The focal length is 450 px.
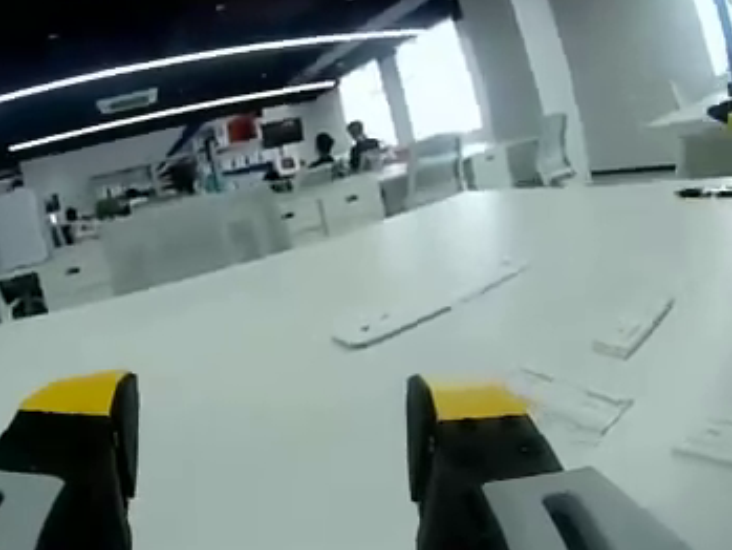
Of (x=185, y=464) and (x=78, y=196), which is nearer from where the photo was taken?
(x=185, y=464)

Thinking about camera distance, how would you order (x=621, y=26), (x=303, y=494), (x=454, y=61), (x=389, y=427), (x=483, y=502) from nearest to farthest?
(x=483, y=502), (x=303, y=494), (x=389, y=427), (x=621, y=26), (x=454, y=61)

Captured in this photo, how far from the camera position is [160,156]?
4.73 meters

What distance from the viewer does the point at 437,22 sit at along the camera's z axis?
5140mm

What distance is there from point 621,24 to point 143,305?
5.45 m

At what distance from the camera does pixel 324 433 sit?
13.62 inches

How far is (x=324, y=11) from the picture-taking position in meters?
4.32

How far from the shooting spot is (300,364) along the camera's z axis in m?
0.47

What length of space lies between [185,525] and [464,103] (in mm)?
5804

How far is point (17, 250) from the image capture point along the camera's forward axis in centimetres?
189.1

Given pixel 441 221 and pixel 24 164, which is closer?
pixel 441 221

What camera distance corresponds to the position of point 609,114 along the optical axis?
4.50m

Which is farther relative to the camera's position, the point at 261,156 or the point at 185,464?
the point at 261,156

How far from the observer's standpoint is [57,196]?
13.773 feet

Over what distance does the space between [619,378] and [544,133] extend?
13.316 ft

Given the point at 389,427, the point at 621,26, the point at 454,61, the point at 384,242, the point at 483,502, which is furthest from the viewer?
the point at 454,61

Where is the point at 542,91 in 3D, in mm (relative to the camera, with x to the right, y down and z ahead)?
(1938, -1780, 4080)

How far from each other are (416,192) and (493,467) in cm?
312.4

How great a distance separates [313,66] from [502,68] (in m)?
2.46

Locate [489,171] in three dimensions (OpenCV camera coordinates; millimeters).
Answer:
(1078, -831, 3587)

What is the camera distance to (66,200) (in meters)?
4.25

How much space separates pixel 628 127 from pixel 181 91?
216.47 inches

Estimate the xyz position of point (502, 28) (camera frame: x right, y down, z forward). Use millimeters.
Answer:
(1616, -2523, 4081)
